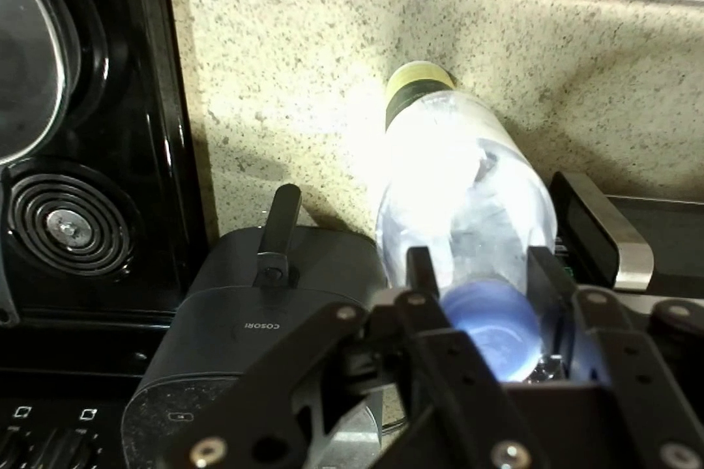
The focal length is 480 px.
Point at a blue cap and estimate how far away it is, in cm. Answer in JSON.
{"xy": [486, 308], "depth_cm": 15.0}
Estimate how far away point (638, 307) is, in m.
0.412
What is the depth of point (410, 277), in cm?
14.3
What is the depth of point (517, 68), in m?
0.576
